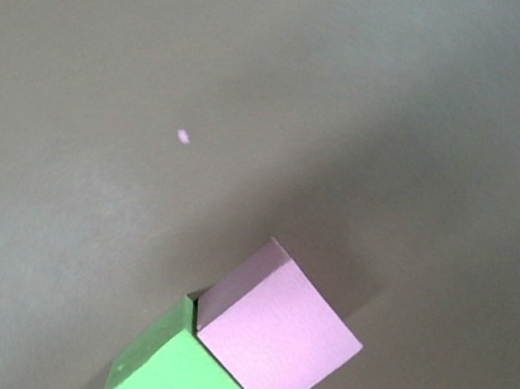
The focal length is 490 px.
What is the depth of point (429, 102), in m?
0.284
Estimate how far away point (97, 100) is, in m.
0.281
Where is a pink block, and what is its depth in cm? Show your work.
Pixel: (268, 325)
Opposite edges: (225, 367), (318, 292)
Size in the image = sqrt((318 - 225)^2 + (367 - 292)^2) = 119 px
Actual size ≈ 5.9 cm
Distance = focal length * actual size / size in the image = 490 * 5.9 / 119 = 24.3 cm
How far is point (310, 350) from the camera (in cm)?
24.7
